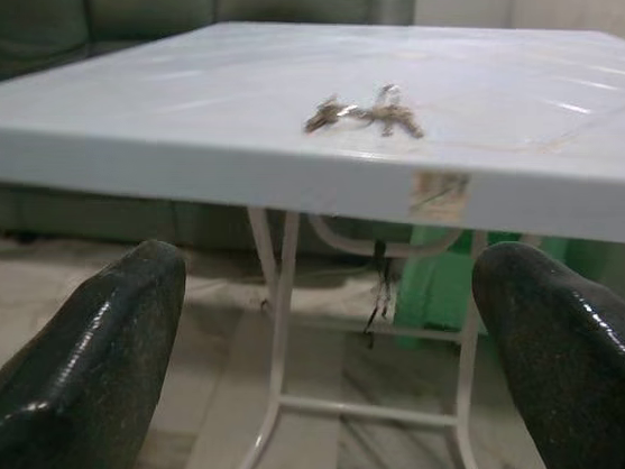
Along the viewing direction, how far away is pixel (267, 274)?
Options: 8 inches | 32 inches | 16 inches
32 inches
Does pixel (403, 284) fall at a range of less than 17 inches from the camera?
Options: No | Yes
No
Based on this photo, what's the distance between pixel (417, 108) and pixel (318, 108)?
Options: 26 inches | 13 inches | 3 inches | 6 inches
3 inches
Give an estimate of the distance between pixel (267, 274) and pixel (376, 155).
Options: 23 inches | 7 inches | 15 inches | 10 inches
23 inches
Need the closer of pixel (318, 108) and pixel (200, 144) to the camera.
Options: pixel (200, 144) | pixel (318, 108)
pixel (200, 144)
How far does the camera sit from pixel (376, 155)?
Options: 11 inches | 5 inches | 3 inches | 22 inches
11 inches
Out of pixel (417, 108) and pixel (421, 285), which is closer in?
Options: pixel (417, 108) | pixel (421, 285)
pixel (417, 108)
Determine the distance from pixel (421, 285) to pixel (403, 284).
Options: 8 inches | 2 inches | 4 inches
2 inches
